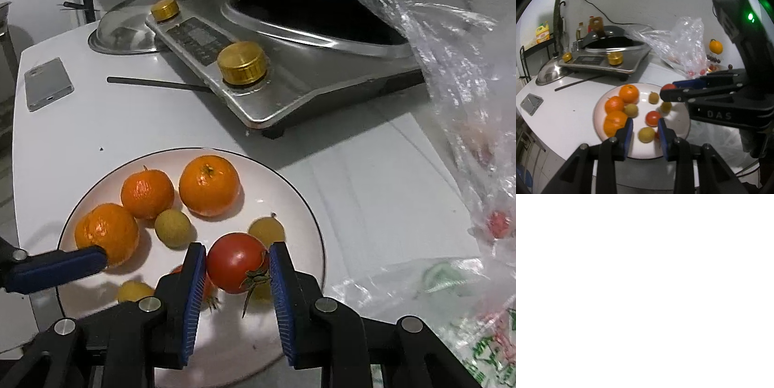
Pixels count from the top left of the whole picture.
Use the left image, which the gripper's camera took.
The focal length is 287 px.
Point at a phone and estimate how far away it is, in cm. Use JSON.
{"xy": [48, 83], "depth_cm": 36.9}
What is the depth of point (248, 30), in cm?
29.4
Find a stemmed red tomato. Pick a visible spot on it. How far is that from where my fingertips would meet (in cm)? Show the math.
Where the fingertips would meet: at (238, 253), depth: about 12.9 cm
Stemmed red tomato: at (238, 262), depth: about 11.3 cm
Forward = object depth - fingertip depth = 11.3 - 12.9 = -1.6 cm
Right of the fingertips: about 0.0 cm
Down from the fingertips: about -0.1 cm
Distance = sqrt(forward^2 + right^2 + down^2) = sqrt((-1.6)^2 + 0.0^2 + (-0.1)^2) = 1.6 cm
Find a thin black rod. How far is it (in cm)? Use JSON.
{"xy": [157, 84], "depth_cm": 35.9}
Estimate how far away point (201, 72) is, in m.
0.262
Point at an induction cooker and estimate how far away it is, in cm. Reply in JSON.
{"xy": [278, 80], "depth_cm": 22.6}
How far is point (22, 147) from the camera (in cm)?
28.1
